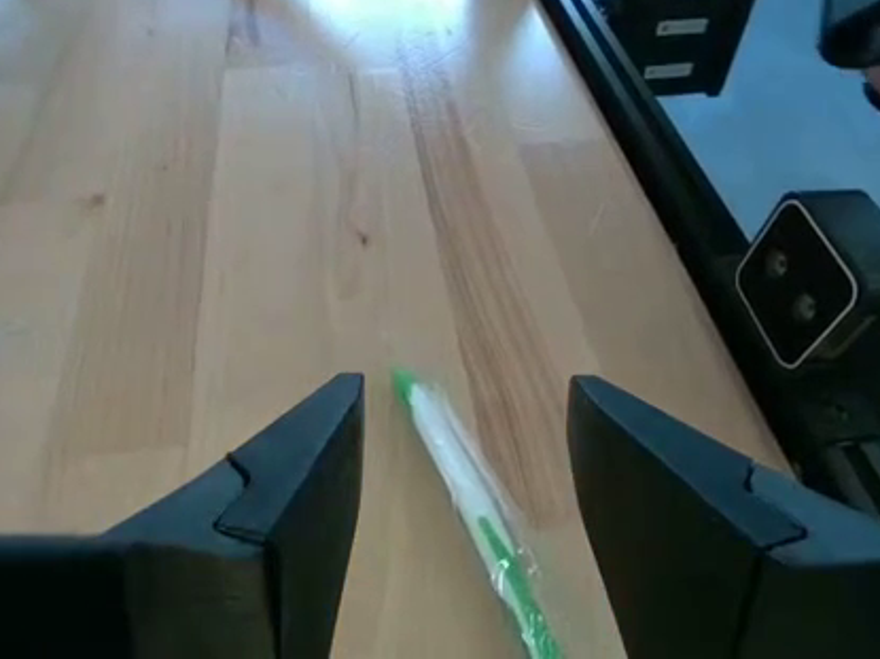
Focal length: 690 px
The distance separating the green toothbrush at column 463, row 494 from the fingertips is 10.0 centimetres.
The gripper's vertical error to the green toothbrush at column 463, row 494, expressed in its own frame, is 7.0 centimetres down.
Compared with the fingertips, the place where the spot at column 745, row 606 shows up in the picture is lower.
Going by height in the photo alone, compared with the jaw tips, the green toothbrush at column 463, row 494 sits lower.
